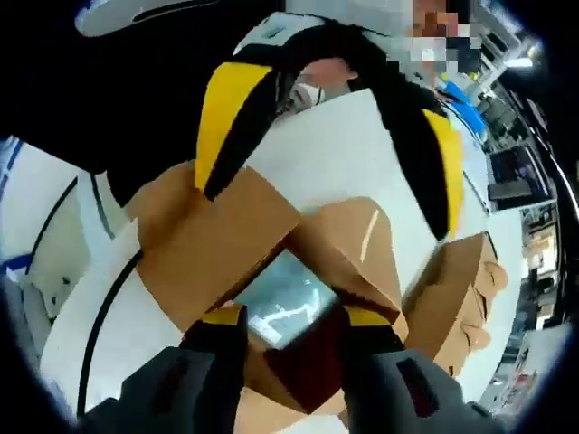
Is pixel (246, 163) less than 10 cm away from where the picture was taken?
Nope.
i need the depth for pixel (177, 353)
Approx. 4.8 cm.
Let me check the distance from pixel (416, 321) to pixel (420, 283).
Approx. 6.3 cm.
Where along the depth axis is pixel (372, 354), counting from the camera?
Approx. 5.1 cm.
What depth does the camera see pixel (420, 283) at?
Approx. 20.7 cm.
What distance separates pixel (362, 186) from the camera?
Approx. 22.6 cm.
